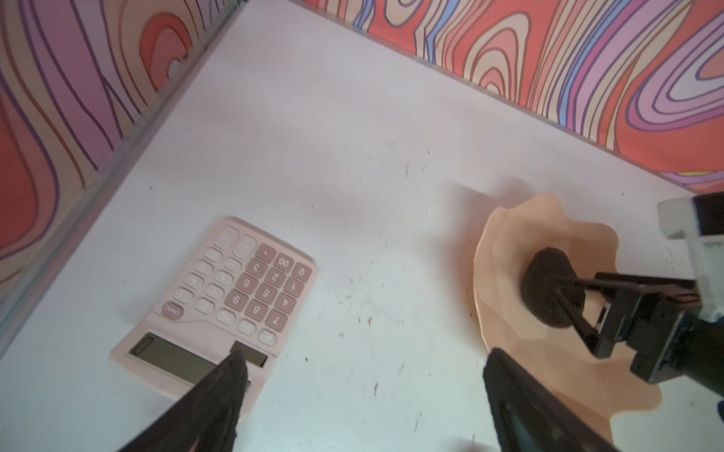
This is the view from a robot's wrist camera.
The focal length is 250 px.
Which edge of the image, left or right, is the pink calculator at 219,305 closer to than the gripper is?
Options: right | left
left

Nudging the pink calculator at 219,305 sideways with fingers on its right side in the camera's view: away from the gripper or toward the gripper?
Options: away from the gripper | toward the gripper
away from the gripper

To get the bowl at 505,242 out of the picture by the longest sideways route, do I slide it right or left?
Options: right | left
left

